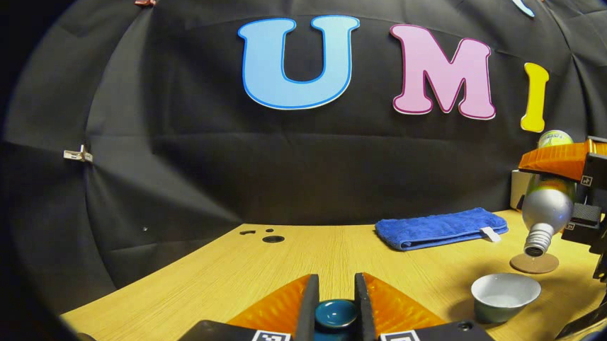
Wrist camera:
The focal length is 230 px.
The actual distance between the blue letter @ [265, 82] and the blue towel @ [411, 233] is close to 548 millimeters.
